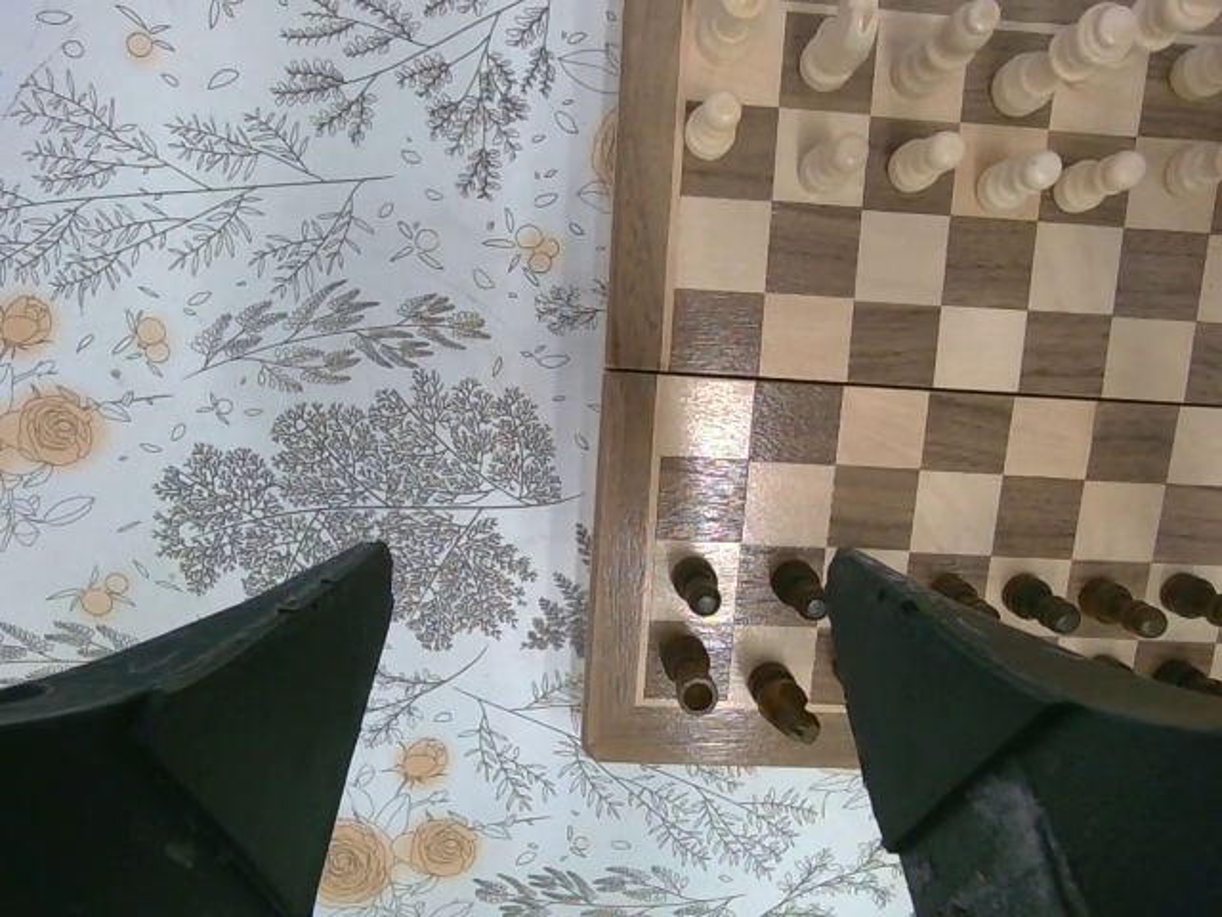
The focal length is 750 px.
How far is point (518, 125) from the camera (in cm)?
26.4
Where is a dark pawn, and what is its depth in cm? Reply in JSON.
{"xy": [1028, 597], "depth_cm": 26.2}
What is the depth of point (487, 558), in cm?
28.7
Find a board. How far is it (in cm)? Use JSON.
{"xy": [923, 381], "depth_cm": 25.7}
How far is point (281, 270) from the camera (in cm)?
26.8
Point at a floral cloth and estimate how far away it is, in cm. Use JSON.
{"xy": [308, 228], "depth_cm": 26.6}
